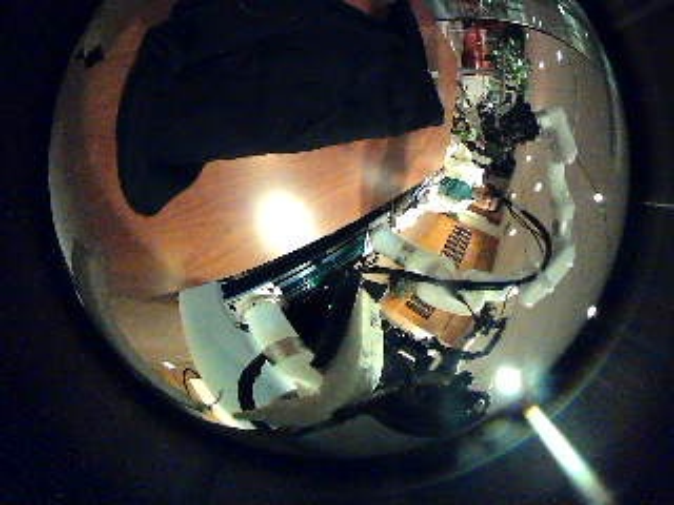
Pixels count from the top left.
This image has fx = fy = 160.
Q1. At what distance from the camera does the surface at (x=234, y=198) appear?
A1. 0.165m

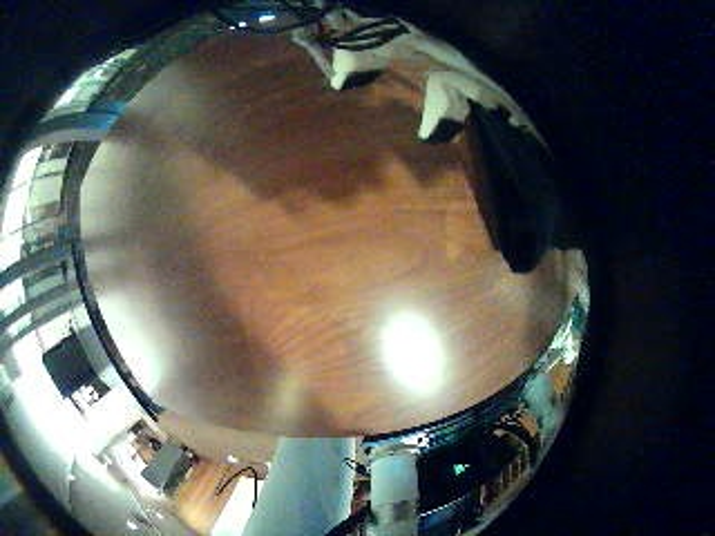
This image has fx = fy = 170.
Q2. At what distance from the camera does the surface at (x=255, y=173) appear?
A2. 0.092m

